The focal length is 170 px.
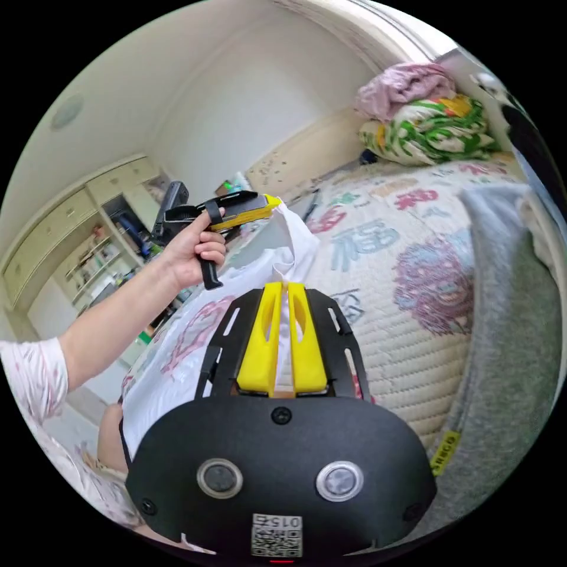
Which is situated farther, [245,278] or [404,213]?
[245,278]

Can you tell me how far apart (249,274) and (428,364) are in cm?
62.6

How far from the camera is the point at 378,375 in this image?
17.4 cm

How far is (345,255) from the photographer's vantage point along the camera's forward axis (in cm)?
41.1

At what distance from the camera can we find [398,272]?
0.270 m

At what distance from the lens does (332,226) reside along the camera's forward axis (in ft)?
1.948

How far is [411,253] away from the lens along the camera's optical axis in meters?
0.280

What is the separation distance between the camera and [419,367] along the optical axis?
148 millimetres

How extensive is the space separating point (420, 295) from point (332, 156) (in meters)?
2.430

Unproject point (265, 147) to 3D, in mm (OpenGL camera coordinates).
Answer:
(-307, 2162, -2034)

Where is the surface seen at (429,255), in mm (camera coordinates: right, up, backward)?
(273, 64, -246)

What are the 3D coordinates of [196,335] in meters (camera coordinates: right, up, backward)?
(-0.310, -0.163, -0.527)

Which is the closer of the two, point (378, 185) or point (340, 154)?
point (378, 185)

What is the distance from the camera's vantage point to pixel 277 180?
2.252m

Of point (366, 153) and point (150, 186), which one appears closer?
point (366, 153)

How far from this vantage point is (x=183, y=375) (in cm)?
38.6

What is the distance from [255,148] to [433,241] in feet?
9.447

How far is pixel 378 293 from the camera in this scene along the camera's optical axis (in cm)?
26.7

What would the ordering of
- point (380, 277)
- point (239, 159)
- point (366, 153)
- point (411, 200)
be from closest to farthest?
point (380, 277)
point (411, 200)
point (366, 153)
point (239, 159)

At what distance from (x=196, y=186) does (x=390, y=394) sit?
3.848 meters

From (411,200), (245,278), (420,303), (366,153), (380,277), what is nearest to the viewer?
(420,303)

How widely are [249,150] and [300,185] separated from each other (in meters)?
1.087

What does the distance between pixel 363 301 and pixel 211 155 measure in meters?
3.400
